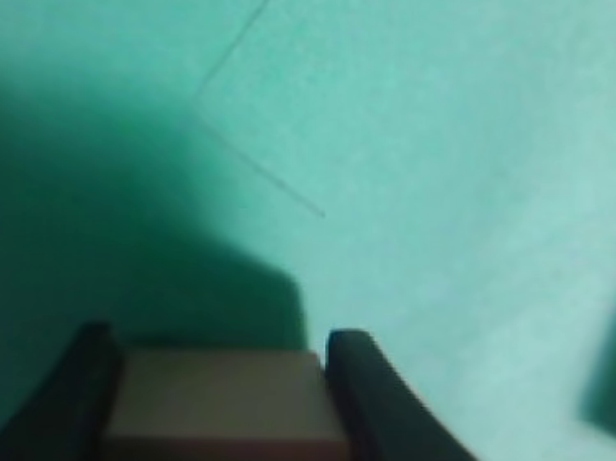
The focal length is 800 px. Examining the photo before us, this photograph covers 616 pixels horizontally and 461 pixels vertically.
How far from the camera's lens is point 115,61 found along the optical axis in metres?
0.12

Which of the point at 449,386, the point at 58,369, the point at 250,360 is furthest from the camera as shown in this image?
the point at 449,386

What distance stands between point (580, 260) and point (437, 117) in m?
0.04

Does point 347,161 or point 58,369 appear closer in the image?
point 58,369

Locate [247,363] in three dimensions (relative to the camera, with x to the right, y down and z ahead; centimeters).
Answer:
(-0.9, 1.9, 12.0)

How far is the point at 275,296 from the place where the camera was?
0.436 feet

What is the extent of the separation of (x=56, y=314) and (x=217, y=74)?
46 millimetres

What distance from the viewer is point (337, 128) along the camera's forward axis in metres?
0.13

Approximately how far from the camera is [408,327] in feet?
0.46

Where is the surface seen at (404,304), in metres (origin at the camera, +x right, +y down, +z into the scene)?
(0.016, 0.012, 0.138)

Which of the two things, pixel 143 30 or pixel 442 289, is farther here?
pixel 442 289

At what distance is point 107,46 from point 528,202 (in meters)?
0.07

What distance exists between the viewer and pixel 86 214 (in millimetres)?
123

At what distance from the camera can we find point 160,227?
0.13 m

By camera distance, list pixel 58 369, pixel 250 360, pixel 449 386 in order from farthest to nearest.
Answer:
1. pixel 449 386
2. pixel 250 360
3. pixel 58 369

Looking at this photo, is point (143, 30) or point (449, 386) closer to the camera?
point (143, 30)

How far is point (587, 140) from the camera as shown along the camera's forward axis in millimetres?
137

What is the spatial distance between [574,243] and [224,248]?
59 mm

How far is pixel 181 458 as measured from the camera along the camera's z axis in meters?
0.09

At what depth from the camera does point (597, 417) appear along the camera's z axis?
150 millimetres

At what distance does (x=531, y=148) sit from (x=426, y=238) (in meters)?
0.02

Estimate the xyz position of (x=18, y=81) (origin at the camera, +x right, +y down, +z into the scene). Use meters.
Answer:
(-0.043, -0.022, 0.116)
